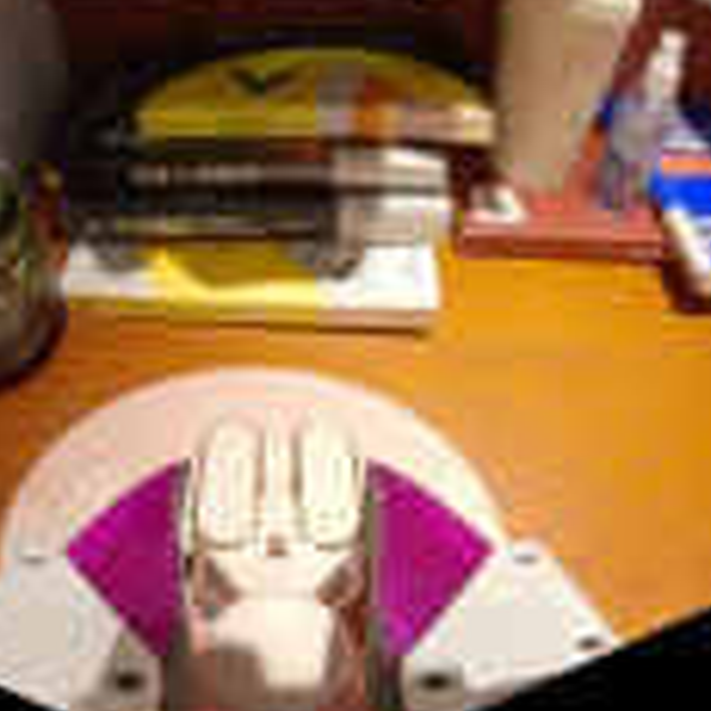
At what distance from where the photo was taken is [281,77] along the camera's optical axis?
291 millimetres

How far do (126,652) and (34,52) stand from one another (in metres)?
0.416

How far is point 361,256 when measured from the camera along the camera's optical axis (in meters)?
0.295

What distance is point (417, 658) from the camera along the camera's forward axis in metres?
0.079

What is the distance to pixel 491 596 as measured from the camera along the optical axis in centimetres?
9.3

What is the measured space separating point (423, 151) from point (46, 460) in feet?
0.843

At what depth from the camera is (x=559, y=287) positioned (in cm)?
33.3

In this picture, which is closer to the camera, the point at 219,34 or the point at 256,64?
the point at 256,64

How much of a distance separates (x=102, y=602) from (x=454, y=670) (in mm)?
62

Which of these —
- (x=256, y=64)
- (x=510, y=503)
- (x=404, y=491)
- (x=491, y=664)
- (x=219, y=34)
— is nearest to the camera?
(x=491, y=664)

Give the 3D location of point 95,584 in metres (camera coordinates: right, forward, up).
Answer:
(-0.047, 0.090, -0.047)

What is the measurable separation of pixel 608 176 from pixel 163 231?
288mm

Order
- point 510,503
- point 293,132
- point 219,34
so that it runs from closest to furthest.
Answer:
point 510,503 < point 293,132 < point 219,34

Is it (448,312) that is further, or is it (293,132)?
(448,312)

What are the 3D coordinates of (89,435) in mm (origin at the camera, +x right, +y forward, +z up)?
(-130, 246, -45)

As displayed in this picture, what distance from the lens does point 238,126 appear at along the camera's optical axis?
0.273 metres

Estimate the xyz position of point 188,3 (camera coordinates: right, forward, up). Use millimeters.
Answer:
(-119, 329, 262)

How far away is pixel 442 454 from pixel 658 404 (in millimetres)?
143

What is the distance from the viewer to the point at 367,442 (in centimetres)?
26.0

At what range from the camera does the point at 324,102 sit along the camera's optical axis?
27.3 cm

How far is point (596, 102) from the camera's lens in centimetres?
29.3

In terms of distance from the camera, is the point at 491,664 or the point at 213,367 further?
the point at 213,367

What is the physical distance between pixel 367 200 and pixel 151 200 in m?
0.121
